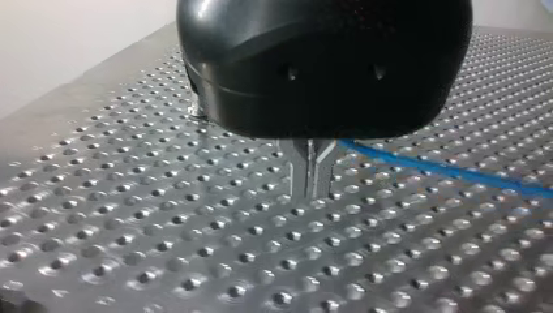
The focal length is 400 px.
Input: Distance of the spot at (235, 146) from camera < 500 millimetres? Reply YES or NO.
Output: YES
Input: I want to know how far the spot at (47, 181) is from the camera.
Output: about 227 millimetres
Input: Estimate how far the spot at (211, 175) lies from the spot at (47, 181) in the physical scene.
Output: about 92 millimetres
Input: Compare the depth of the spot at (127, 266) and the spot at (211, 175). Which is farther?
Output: the spot at (211, 175)
